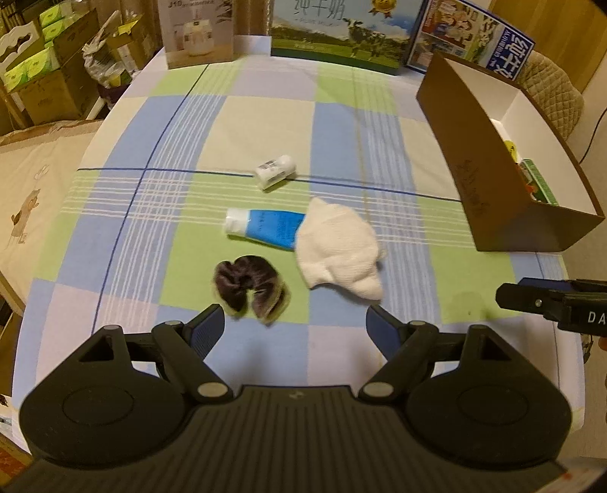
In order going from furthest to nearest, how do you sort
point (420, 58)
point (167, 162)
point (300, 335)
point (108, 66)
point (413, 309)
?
point (108, 66) > point (420, 58) > point (167, 162) > point (413, 309) > point (300, 335)

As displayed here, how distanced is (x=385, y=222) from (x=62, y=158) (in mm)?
981

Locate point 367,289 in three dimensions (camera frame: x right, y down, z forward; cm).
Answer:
(6.3, 4.3, 24.7)

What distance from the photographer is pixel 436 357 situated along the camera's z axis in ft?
0.279

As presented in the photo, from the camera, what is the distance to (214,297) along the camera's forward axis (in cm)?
26.3

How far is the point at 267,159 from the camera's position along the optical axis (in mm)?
354

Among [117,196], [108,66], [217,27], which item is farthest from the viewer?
[108,66]

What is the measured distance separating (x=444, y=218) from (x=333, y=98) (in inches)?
10.57

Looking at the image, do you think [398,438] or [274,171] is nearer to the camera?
[398,438]

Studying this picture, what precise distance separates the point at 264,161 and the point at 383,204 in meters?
0.160

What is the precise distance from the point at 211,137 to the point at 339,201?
0.199 metres

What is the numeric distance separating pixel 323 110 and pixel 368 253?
28.0 cm

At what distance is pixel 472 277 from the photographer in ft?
0.991

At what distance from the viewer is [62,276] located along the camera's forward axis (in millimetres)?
247

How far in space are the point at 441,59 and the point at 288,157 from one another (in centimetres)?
33.0

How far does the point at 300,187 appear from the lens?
339mm

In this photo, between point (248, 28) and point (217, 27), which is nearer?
point (217, 27)

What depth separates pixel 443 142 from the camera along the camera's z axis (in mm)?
396

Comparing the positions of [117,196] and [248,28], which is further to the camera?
[248,28]

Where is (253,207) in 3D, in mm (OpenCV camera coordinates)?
(-49, -38, 319)

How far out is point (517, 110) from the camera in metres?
0.427

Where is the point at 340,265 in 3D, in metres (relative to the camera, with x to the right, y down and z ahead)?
(0.038, 0.021, 0.249)

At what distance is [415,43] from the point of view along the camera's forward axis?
47.8cm
